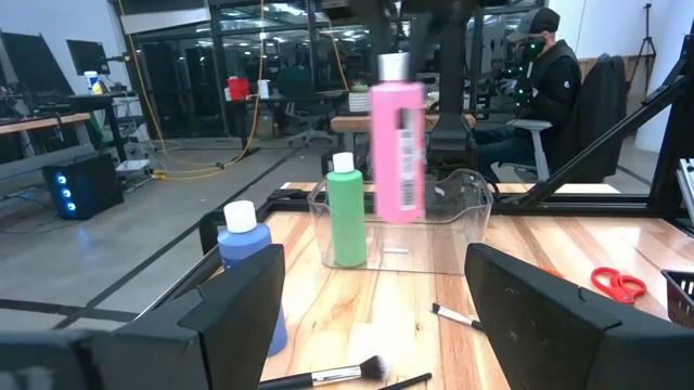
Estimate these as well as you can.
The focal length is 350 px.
Operator: So is the pink bottle seen at (397, 152) left of the fingers, or right of them?
Robot: Right, that's it.
Operator: Would the gripper have to move left or right to meet the green bottle seen at (347, 211)?
Robot: I'm going with left.
Operator: Report the depth value at the pink bottle seen at (397, 152). (in centimeters)
Robot: Depth: 33.5 cm.
Operator: If the hand keeps moving straight where it points, how far until the fingertips are level with the green bottle seen at (347, 211) in centimeters?
Robot: That'd be 34.8 cm.
